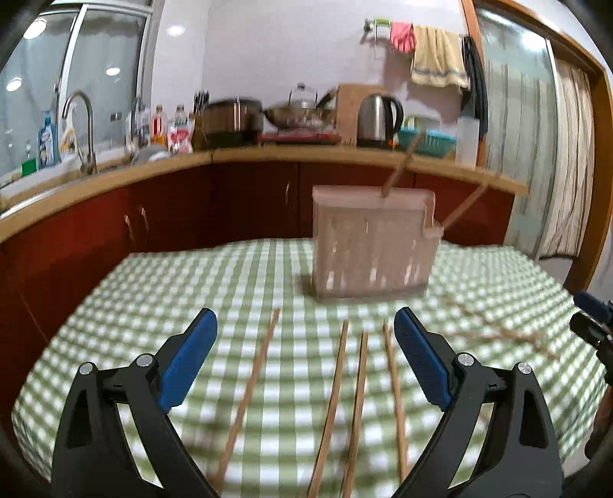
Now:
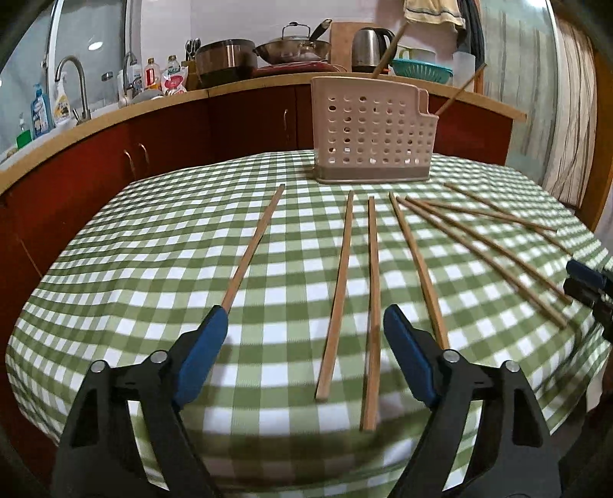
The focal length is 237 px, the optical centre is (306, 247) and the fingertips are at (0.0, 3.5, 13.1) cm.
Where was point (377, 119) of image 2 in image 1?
[379, 241]
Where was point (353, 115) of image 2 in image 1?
[353, 238]
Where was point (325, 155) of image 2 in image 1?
[323, 277]
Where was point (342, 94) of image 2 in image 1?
[344, 215]
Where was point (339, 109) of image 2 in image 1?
[340, 231]
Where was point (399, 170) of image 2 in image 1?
[397, 291]
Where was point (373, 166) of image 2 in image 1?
[371, 288]
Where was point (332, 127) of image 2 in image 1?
[332, 250]
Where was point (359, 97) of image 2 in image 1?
[362, 219]
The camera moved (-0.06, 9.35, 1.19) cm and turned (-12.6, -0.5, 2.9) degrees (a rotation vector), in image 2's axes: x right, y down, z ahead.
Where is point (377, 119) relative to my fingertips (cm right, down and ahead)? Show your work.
Match in image 1: (379, 241)
Lens distortion: too large to triangulate
Depth: about 26.1 cm
Right of the camera: about 9.1 cm
Down from the camera: about -16.3 cm
From the fingertips = (right, down, depth) - fingertips = (9.1, -16.3, 26.1) - (0.0, 3.5, 13.1) = (9.1, -19.8, 13.0) cm
If I closed now, would that point be between the fingertips? no
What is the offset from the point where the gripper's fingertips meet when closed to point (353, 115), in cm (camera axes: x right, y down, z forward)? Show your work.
Match in image 1: (353, 238)
Lens distortion: too large to triangulate
Depth: about 25.6 cm
Right of the camera: about 5.8 cm
Down from the camera: about -16.3 cm
From the fingertips = (right, down, depth) - fingertips = (5.8, -16.3, 25.6) - (0.0, 3.5, 13.1) = (5.8, -19.8, 12.5) cm
If I closed now, would that point be between the fingertips? no
